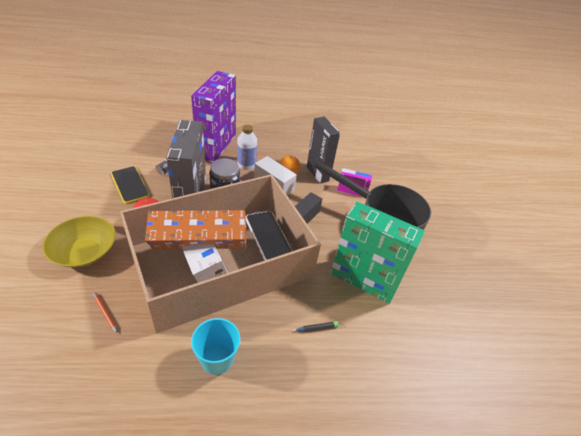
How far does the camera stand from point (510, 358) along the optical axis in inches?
34.67

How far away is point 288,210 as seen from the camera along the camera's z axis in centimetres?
100.4

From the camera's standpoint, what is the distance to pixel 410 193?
3.655 feet

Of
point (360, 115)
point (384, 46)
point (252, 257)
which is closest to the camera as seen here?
point (252, 257)

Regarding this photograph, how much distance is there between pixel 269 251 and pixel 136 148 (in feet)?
2.036

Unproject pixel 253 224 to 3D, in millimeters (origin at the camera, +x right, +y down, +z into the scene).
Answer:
(-90, 15, 992)

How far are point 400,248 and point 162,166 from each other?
72.2 centimetres

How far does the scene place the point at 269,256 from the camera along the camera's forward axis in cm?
93.2

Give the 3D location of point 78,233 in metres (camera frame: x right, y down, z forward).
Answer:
(-0.522, 0.038, 0.994)

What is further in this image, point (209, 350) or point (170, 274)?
point (170, 274)

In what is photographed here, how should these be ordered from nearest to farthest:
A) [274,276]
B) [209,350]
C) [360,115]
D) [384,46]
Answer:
[209,350], [274,276], [360,115], [384,46]

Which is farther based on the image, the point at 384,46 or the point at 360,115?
the point at 384,46

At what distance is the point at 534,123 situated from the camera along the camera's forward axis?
163.3 centimetres

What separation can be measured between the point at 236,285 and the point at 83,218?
1.452 ft

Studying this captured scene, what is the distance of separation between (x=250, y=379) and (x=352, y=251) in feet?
1.132

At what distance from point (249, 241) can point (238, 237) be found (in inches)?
7.14

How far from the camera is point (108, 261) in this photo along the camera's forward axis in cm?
95.9

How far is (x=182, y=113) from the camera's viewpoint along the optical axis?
143.4 centimetres

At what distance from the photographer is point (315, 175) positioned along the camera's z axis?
1246 mm

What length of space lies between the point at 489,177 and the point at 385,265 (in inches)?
27.14

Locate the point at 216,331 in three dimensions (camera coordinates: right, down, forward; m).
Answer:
(-0.149, 0.227, 0.807)

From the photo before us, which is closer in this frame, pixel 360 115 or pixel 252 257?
pixel 252 257

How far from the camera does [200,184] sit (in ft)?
3.607
